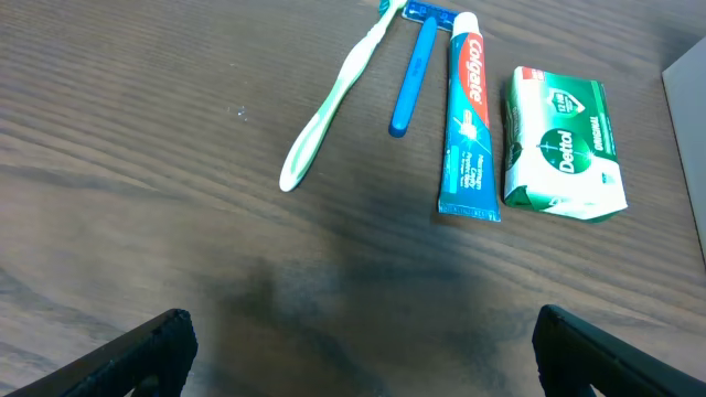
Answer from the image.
Do you know how far the fingertips are from the green-and-white toothbrush seen at (305, 148)? Round it.

12 cm.

how far forward along the gripper's axis is the toothpaste tube seen at (467, 197) relative to the finger tips
Round it.

10 cm.

lateral delta fingertips to the toothpaste tube seen at (467, 197)
Round it.

Right: 6 cm.

How far forward is the blue razor seen at (442, 18), measured from the fingertips along where the gripper points? Round it.

21 cm.

Does the direction the gripper faces take it within 5 cm of the blue razor seen at (442, 18)? True or false?

False.

Which way should you move, and how far in each direction, so you point directly at the green soap packet seen at (563, 169)? Round it.

Right: 11 cm / up: 1 cm.

How much farther forward along the tool axis is the green soap packet seen at (563, 169) than the fingertips? Round it.

10 cm.

